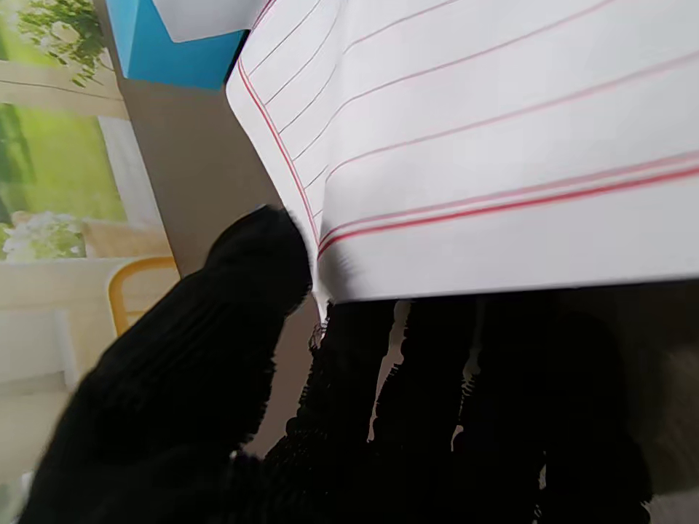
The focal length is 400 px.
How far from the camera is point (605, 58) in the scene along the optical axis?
0.302 feet

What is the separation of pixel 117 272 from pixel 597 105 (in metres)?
0.423

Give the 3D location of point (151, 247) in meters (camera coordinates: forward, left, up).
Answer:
(0.435, 0.209, 0.014)

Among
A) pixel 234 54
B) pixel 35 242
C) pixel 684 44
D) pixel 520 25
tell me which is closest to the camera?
pixel 684 44

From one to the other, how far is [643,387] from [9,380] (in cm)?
40.8

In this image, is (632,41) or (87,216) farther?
(87,216)

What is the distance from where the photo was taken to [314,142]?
0.193 metres

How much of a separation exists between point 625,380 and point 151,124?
0.460 m

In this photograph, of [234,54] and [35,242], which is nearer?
[234,54]

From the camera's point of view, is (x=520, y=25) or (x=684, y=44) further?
(x=520, y=25)

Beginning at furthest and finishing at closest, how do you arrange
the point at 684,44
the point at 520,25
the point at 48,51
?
1. the point at 48,51
2. the point at 520,25
3. the point at 684,44

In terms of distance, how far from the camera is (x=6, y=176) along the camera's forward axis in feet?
1.305

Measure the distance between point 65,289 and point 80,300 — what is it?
16 millimetres

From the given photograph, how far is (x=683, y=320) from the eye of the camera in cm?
8.5

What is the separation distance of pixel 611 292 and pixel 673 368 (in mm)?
22

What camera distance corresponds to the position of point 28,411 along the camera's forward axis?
31.4 cm

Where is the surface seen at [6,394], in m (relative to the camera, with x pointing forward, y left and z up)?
(0.312, 0.261, -0.102)

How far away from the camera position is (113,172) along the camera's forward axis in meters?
0.459

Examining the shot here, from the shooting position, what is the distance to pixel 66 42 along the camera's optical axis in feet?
1.716

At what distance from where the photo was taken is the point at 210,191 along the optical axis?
0.317 m

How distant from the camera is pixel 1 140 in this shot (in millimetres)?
413

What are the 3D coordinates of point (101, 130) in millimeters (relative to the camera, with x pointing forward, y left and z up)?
(482, 285, 151)

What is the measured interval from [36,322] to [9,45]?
0.345m
